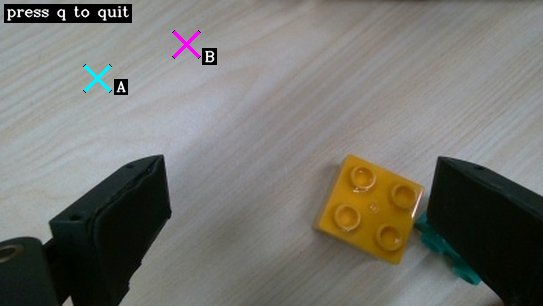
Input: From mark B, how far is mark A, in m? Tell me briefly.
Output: The estimated distance from mark A to mark B is 0.048m.
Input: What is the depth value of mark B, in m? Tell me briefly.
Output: The z-distance from the camera to mark B is 0.149m.
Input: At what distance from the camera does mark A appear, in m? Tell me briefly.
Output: Mark A sits 0.145m from the camera.
